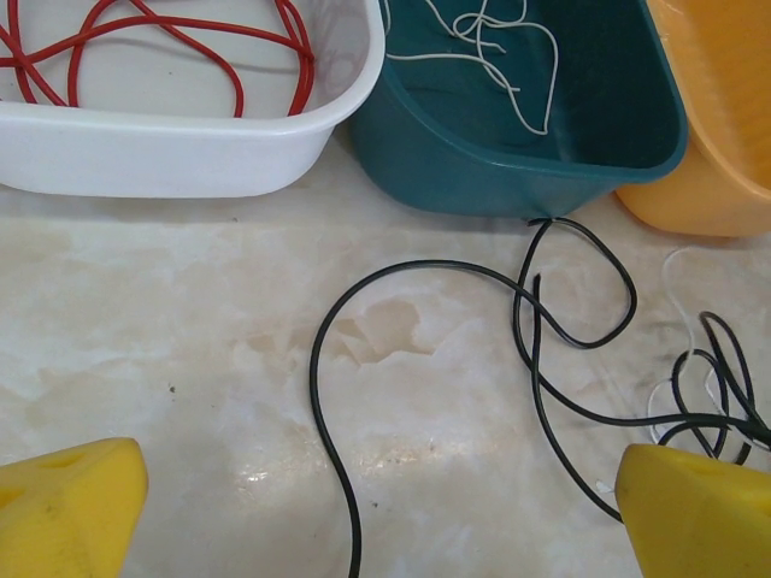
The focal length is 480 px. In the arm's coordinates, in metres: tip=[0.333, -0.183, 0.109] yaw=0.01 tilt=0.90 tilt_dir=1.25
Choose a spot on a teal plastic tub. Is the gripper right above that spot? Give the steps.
Teal plastic tub: pixel (442, 141)
Where the gripper would land: (282, 473)
Error right in the picture ≈ 0.034 m
Error up in the picture ≈ 0.111 m
Picture right, in the arm's axes = (cos(yaw), sin(yaw)) = (cos(0.01), sin(0.01)) = (1.000, 0.010)
Picture up, in the arm's axes = (-sin(yaw), cos(yaw)) = (-0.010, 1.000)
Move = error right * picture right + error up * picture up = 0.034 * (1.000, 0.010) + 0.111 * (-0.010, 1.000) = (0.033, 0.111) m
Target = tip + move = (0.333, -0.183) + (0.033, 0.111) = (0.366, -0.072) m
Distance to move = sqrt(0.033^2 + 0.111^2) = 0.116 m
Lined up (within 0.02 m)? 0.116 >= 0.02, so no
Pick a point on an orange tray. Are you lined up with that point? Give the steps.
Orange tray: pixel (716, 41)
Where the gripper would land: (282, 473)
Error right in the picture ≈ 0.300 m
Error up in the picture ≈ 0.315 m
Picture right, in the arm's axes = (cos(yaw), sin(yaw)) = (cos(0.01), sin(0.01)) = (1.000, 0.010)
Picture up, in the arm's axes = (-sin(yaw), cos(yaw)) = (-0.010, 1.000)
Move = error right * picture right + error up * picture up = 0.300 * (1.000, 0.010) + 0.315 * (-0.010, 1.000) = (0.297, 0.318) m
Target = tip + move = (0.333, -0.183) + (0.297, 0.318) = (0.630, 0.135) m
Distance to move = sqrt(0.297^2 + 0.318^2) = 0.435 m
Lined up (within 0.02 m)? 0.435 >= 0.02, so no
